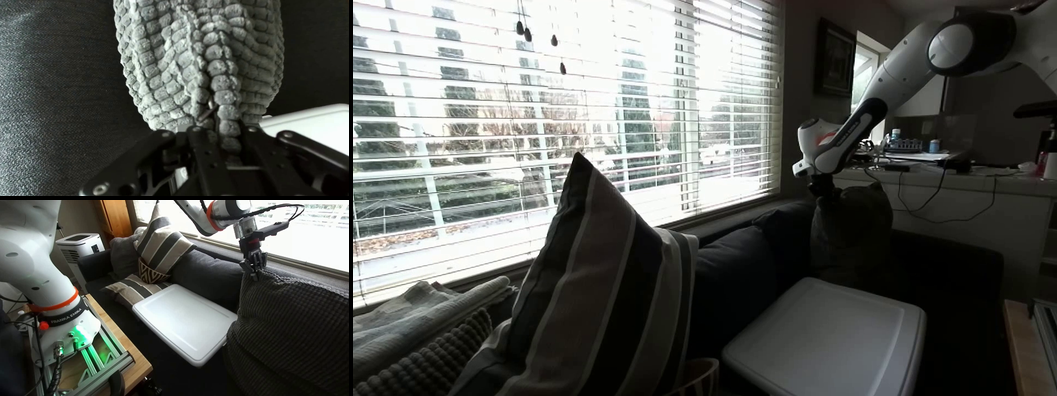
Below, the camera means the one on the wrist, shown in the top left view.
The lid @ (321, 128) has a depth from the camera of 17 in.
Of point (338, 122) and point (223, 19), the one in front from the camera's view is point (223, 19).
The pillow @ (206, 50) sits 6 in from the camera.
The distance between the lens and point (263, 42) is 6 in.
